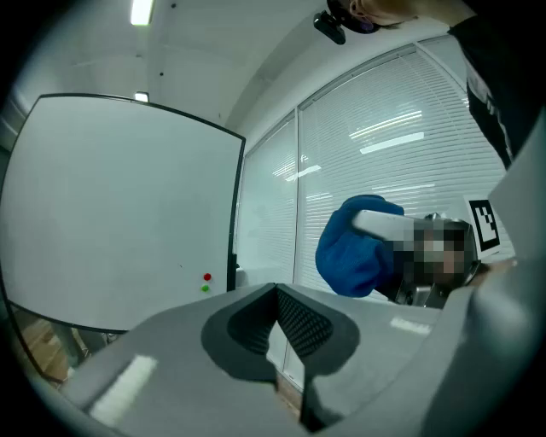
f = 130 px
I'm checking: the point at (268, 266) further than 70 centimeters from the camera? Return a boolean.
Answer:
True
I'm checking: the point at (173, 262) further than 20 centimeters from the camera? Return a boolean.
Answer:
True
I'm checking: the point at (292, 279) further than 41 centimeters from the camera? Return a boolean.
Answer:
True
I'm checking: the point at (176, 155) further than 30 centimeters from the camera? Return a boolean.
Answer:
True
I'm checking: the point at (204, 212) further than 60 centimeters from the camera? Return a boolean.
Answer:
False
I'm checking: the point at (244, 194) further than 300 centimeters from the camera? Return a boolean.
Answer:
False
